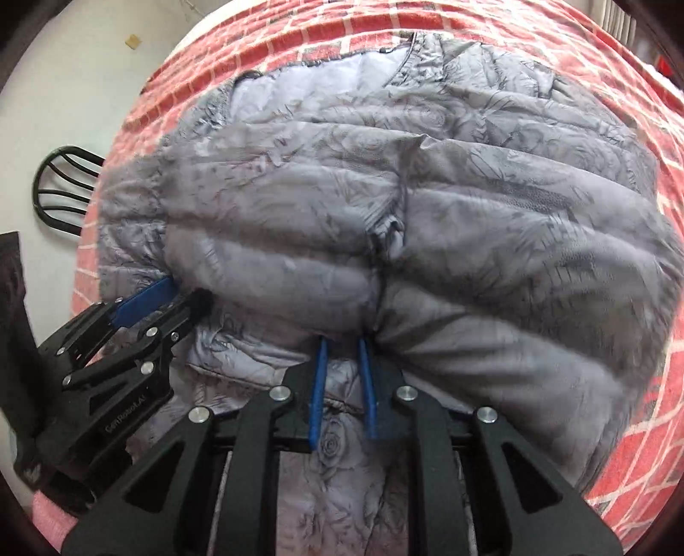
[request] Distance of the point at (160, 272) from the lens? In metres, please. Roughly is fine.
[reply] 0.15 m
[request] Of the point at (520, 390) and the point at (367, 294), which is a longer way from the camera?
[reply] The point at (367, 294)
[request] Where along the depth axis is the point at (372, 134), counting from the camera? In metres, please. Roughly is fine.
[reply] 0.10 m
